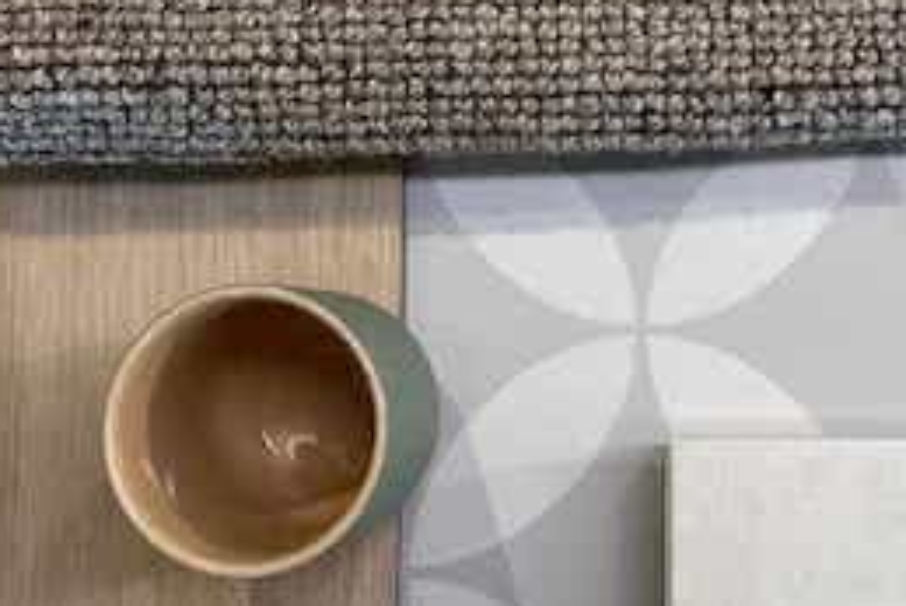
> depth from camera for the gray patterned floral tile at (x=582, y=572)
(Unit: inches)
37.8 in
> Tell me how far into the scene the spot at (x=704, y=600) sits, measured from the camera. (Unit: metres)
0.920 m
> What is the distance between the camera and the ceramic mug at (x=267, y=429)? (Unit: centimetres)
95.5 cm
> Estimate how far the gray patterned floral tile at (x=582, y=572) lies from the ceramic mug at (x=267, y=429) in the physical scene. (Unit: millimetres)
105 mm
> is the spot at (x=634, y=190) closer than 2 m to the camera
yes
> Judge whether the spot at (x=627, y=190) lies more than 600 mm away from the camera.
yes
